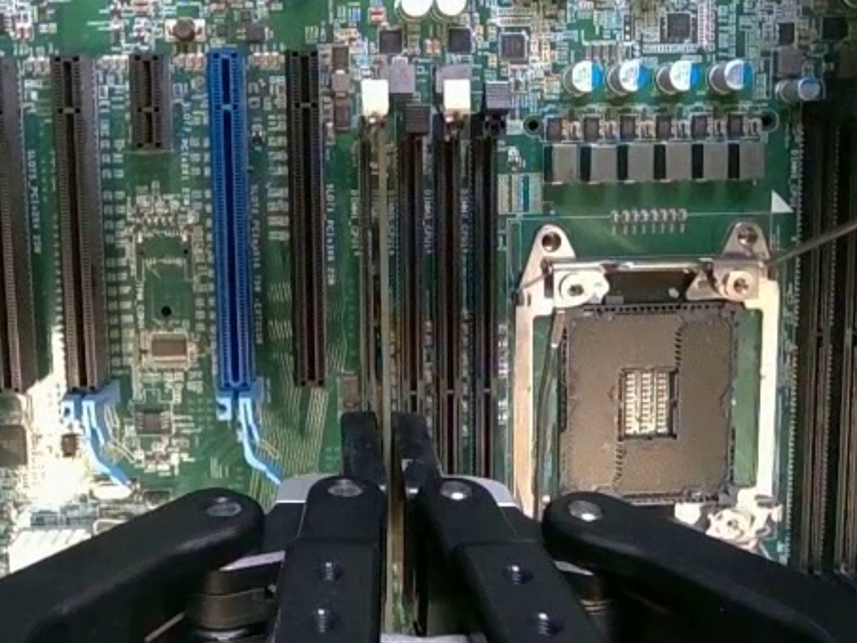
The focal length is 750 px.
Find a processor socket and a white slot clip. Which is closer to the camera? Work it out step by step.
Processor socket: pixel (649, 391), depth ≈ 21.3 cm
White slot clip: pixel (374, 97), depth ≈ 18.9 cm
Comparison: 18.9 < 21.3
Answer: white slot clip
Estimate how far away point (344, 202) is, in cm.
20.7
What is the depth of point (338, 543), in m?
0.09
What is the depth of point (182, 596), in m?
0.10
